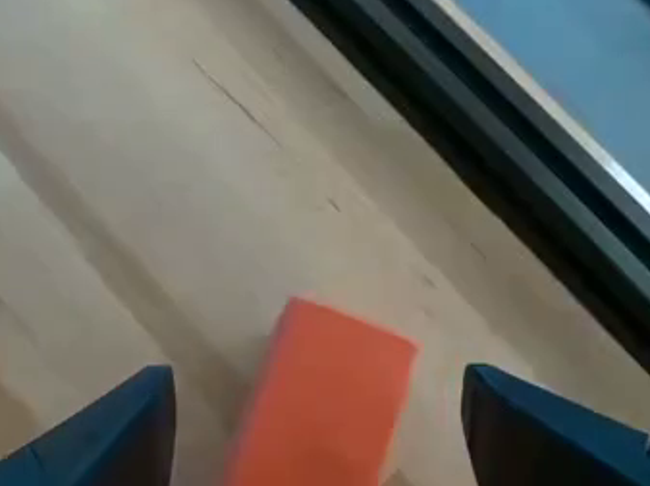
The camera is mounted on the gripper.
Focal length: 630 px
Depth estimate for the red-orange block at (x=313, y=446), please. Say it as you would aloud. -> Twelve centimetres
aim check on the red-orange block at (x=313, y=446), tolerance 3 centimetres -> Yes
